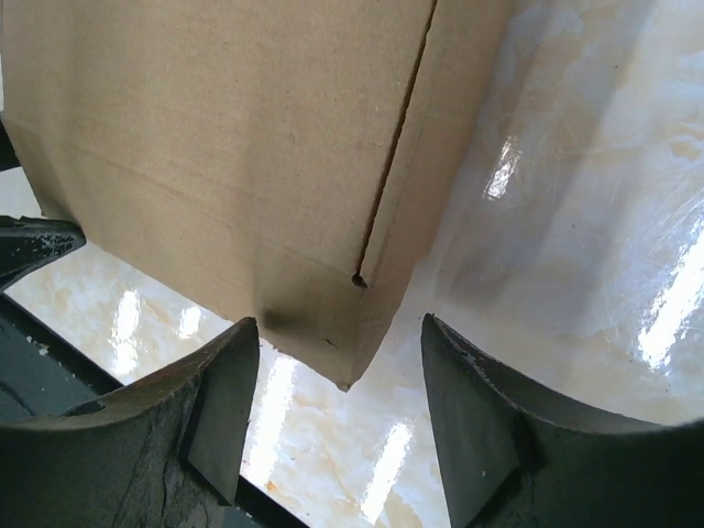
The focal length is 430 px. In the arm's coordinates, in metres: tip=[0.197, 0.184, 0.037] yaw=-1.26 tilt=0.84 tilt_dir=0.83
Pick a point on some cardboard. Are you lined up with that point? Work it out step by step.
Cardboard: pixel (257, 151)
Where the gripper would land, going straight down: (341, 326)
Offset right in the picture ≈ -0.012 m
Offset up in the picture ≈ 0.056 m
Picture right, in the arm's axes = (cos(yaw), sin(yaw)) = (cos(-1.26), sin(-1.26)) = (0.306, -0.952)
Picture up, in the arm's axes = (-sin(yaw), cos(yaw)) = (0.952, 0.306)
Move = offset right × picture right + offset up × picture up = -0.012 × (0.306, -0.952) + 0.056 × (0.952, 0.306) = (0.050, 0.029) m
Target = tip + move = (0.197, 0.184) + (0.050, 0.029) = (0.247, 0.213) m
Length of the move = √(0.050² + 0.029²) = 0.058 m
Lined up (within 0.02 m)? 0.058 ≥ 0.02, so no
